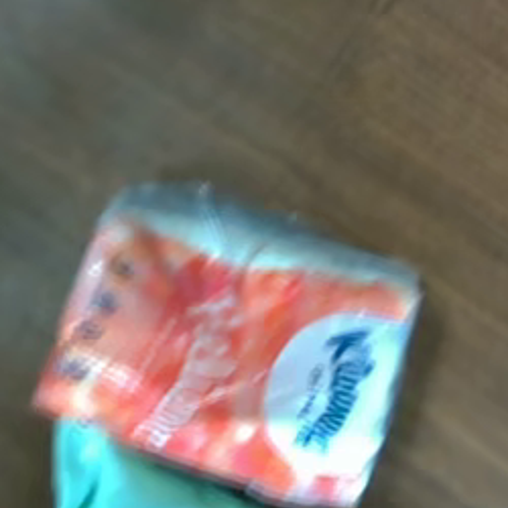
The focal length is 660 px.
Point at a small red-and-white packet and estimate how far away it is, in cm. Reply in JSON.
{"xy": [236, 322], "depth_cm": 13.7}
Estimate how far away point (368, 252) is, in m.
0.161
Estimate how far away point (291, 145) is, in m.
0.161
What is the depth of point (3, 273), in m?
0.177
